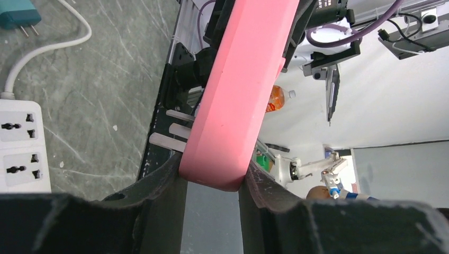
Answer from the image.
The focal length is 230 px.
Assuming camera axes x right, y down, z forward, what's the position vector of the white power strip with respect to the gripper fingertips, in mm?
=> (-227, 23, 114)
